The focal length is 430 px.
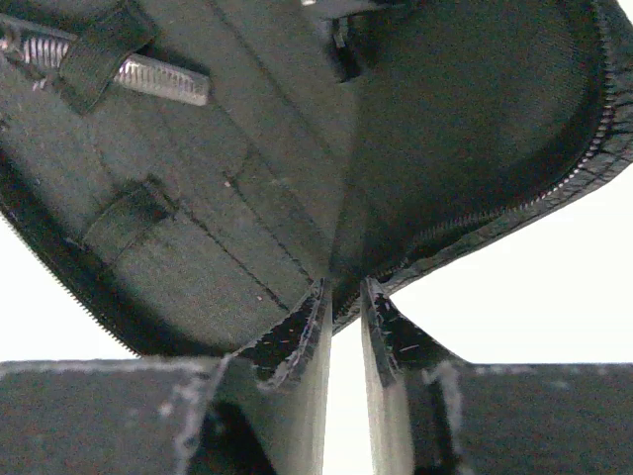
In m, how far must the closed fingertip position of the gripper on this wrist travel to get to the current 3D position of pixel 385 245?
0.021

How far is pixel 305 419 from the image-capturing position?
6.0 centimetres

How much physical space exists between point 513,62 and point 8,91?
0.586ft

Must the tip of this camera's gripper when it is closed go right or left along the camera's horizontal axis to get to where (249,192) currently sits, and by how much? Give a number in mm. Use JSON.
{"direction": "left", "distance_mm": 35}

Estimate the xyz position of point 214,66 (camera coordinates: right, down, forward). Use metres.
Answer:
(-0.035, -0.059, 0.150)

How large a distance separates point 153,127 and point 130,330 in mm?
83

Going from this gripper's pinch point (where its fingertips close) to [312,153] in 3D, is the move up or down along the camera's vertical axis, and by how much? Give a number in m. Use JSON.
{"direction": "up", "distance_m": 0.047}

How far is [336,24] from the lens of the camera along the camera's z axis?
0.437 ft

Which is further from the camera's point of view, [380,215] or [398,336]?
[380,215]

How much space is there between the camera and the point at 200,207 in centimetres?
16.2

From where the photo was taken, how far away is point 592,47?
128mm

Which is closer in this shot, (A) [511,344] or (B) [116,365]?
(B) [116,365]

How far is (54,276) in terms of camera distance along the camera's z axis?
177 millimetres

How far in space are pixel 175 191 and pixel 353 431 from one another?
12.0 cm

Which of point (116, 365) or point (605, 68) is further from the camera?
point (605, 68)

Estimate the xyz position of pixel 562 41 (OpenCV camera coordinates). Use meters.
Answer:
(0.078, -0.062, 0.129)

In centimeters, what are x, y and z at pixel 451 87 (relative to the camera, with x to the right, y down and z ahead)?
(4.5, -4.9, 13.7)

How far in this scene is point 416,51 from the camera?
0.449 feet

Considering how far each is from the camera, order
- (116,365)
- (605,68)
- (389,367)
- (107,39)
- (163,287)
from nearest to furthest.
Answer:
(116,365) < (389,367) < (605,68) < (107,39) < (163,287)

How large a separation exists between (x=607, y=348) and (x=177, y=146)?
179mm

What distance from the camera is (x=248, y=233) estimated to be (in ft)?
0.528

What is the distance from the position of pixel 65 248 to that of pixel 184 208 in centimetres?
5.5

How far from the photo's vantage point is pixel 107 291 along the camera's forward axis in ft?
0.585

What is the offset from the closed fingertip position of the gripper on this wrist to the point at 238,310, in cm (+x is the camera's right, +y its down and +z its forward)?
(-4.1, 1.1, 2.2)

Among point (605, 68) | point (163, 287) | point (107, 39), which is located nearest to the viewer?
point (605, 68)

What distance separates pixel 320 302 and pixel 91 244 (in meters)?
0.107

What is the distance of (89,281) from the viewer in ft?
0.582
